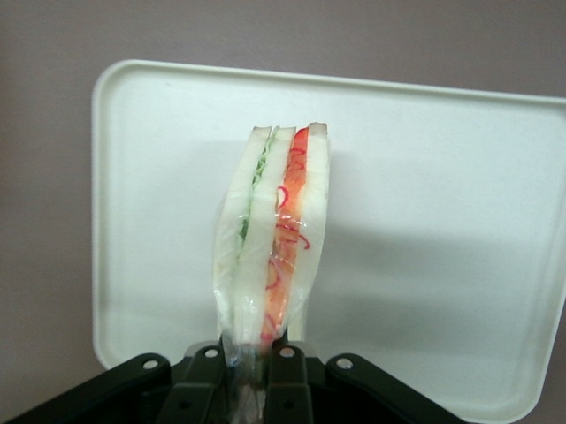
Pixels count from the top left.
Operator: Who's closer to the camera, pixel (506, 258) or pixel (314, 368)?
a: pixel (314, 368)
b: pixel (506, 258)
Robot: a: pixel (314, 368)
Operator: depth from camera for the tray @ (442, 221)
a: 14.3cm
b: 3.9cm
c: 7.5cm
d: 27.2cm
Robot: d: 27.2cm
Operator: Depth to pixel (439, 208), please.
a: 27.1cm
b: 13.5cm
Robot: a: 27.1cm
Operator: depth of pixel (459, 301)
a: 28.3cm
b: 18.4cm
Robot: a: 28.3cm
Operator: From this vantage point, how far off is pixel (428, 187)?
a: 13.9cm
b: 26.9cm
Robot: b: 26.9cm
